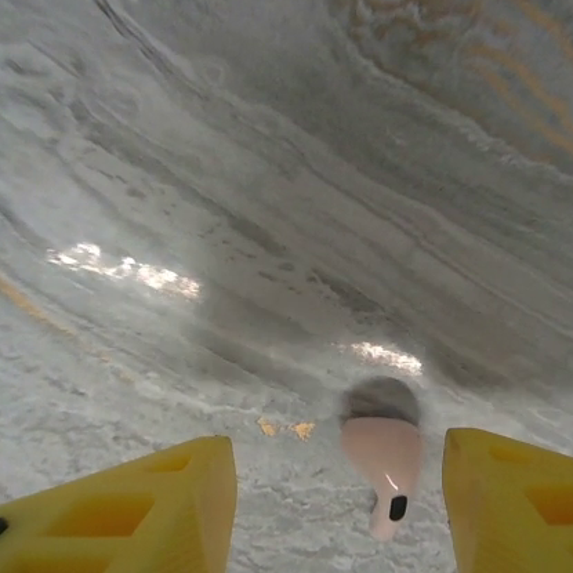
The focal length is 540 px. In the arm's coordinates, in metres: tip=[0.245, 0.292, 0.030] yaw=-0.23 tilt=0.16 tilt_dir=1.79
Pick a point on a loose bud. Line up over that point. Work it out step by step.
Loose bud: at (383, 457)
Spot straight below the gripper: (343, 418)
Error right in the image ≈ 0.009 m
Error up in the image ≈ -0.006 m
Image right, in the arm's axes = (cos(yaw), sin(yaw)) = (cos(-0.23), sin(-0.23)) = (0.974, -0.228)
Image up, in the arm's axes = (-sin(yaw), cos(yaw)) = (0.228, 0.974)
Move = error right · image right + error up · image up = 0.009 · (0.974, -0.228) + (-0.006) · (0.228, 0.974) = (0.007, -0.008) m
Goal = tip + move = (0.245, 0.292) + (0.007, -0.008) = (0.252, 0.284) m
Length of the move = √(0.007² + (-0.008)²) = 0.011 m
Lined up to begin with (within 0.02 m)? 0.011 < 0.02, so yes
